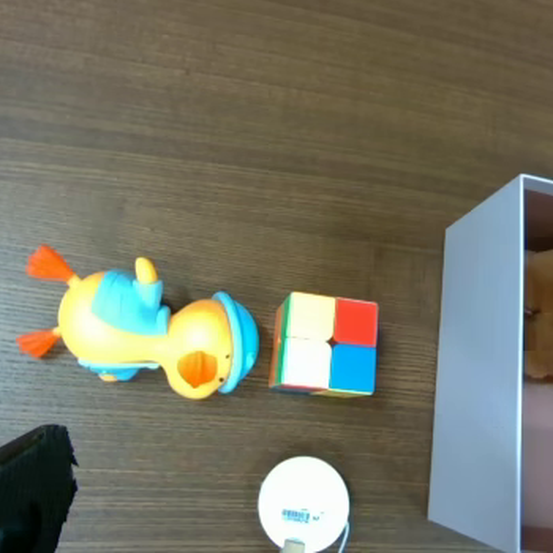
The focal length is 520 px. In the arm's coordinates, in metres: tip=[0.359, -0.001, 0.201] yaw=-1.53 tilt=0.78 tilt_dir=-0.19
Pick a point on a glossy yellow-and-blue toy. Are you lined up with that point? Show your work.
Glossy yellow-and-blue toy: pixel (124, 334)
Where the gripper would land, going straight down: (236, 435)
Error right in the picture: about -0.060 m
Error up in the picture: about 0.047 m
Picture right, in the arm's axes = (cos(yaw), sin(yaw)) = (cos(-1.53), sin(-1.53)) = (0.041, -0.999)
Picture up, in the arm's axes = (-sin(yaw), cos(yaw)) = (0.999, 0.041)
Move = error right * picture right + error up * picture up = -0.060 * (0.041, -0.999) + 0.047 * (0.999, 0.041) = (0.044, 0.062) m
Goal = tip + move = (0.359, -0.001) + (0.044, 0.062) = (0.403, 0.061) m
Distance to move = sqrt(0.044^2 + 0.062^2) = 0.076 m
Lined up (within 0.02 m)? 0.076 >= 0.02, so no
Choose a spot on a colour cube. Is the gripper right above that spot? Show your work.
Colour cube: pixel (327, 326)
Where the gripper would land, going straight down: (236, 435)
Error right in the picture: about 0.042 m
Error up in the picture: about 0.057 m
Picture right, in the arm's axes = (cos(yaw), sin(yaw)) = (cos(-1.53), sin(-1.53)) = (0.041, -0.999)
Picture up, in the arm's axes = (-sin(yaw), cos(yaw)) = (0.999, 0.041)
Move = error right * picture right + error up * picture up = 0.042 * (0.041, -0.999) + 0.057 * (0.999, 0.041) = (0.059, -0.040) m
Goal = tip + move = (0.359, -0.001) + (0.059, -0.040) = (0.418, -0.041) m
Distance to move = sqrt(0.059^2 + (-0.040)^2) = 0.071 m
Lined up (within 0.02 m)? 0.071 >= 0.02, so no
